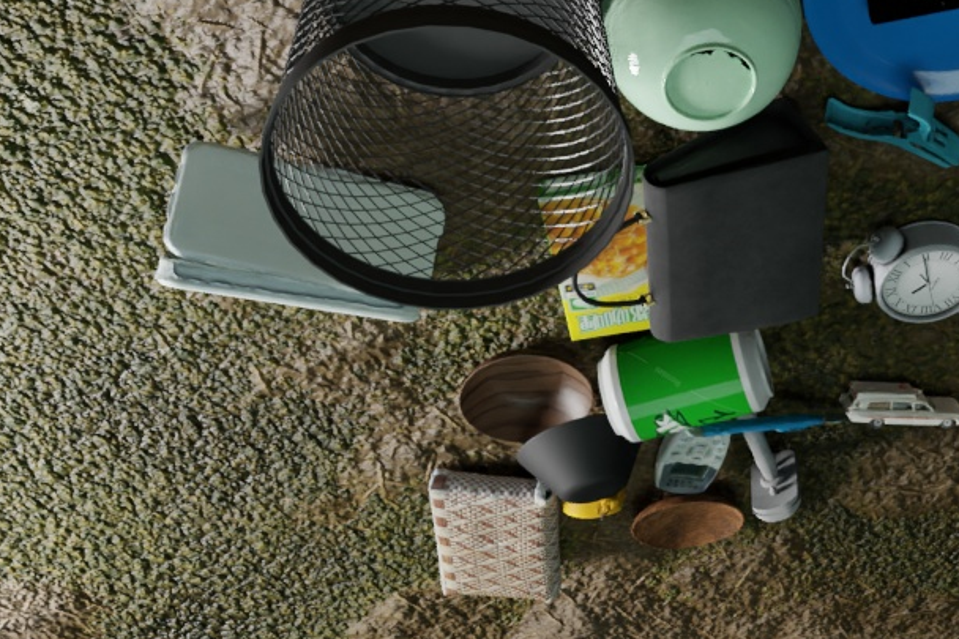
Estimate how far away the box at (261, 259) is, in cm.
115.3
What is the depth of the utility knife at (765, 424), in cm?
132.3
